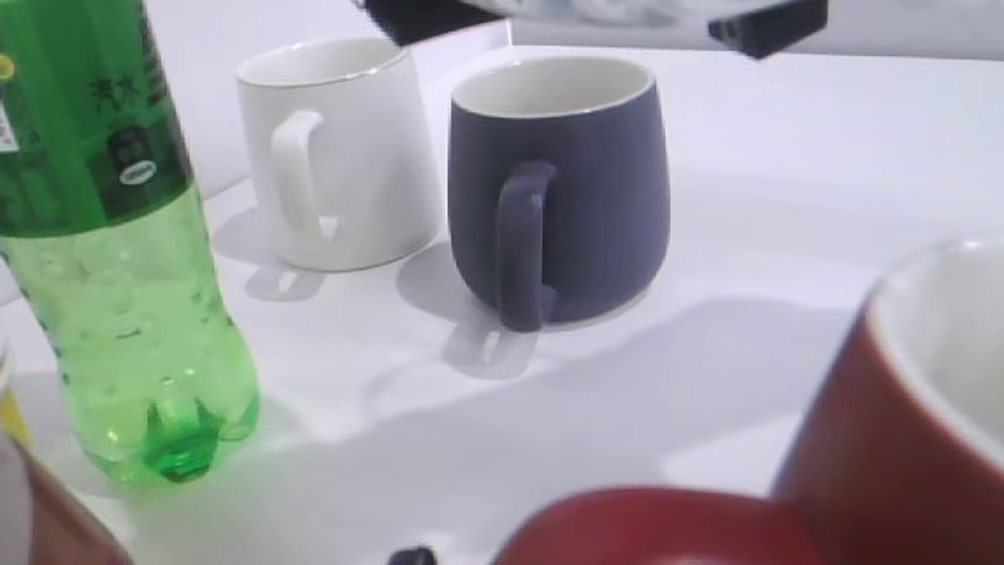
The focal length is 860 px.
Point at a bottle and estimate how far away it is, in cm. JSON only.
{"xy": [44, 78], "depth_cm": 21.8}
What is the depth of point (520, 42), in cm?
73.4
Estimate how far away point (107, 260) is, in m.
0.248
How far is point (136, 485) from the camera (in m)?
0.288
